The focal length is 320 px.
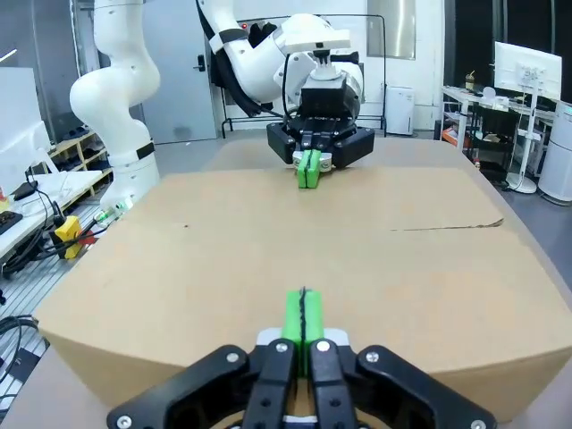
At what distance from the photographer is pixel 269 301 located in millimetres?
165

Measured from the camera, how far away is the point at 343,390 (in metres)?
0.09

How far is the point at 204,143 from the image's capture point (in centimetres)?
374.8

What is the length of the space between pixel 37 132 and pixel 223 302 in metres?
1.17

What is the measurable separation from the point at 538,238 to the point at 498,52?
1483 millimetres

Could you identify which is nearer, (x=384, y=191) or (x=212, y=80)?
(x=384, y=191)

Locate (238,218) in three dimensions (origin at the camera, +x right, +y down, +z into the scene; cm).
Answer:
(-4.0, -0.4, 25.9)

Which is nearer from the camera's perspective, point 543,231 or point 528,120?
point 543,231

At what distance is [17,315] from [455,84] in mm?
3940

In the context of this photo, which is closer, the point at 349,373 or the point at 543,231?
the point at 349,373

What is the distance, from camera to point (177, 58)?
10.506ft

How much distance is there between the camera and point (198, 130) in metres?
3.72

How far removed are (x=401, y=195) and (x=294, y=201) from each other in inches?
3.89

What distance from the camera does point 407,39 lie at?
305.8 cm

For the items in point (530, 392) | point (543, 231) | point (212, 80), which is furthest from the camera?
point (212, 80)

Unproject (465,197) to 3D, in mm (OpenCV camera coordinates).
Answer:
(168, -24, 269)

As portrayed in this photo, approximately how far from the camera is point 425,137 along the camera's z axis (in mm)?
3466

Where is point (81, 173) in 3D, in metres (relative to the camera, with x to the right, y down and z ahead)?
(-0.733, -0.176, 0.970)

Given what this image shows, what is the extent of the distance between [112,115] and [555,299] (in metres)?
0.72

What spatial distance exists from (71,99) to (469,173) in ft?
2.67

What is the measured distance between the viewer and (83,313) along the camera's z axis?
0.17m

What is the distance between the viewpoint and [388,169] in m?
0.33

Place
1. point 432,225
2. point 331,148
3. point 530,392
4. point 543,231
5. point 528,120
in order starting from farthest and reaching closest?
point 528,120 > point 543,231 > point 331,148 > point 432,225 > point 530,392
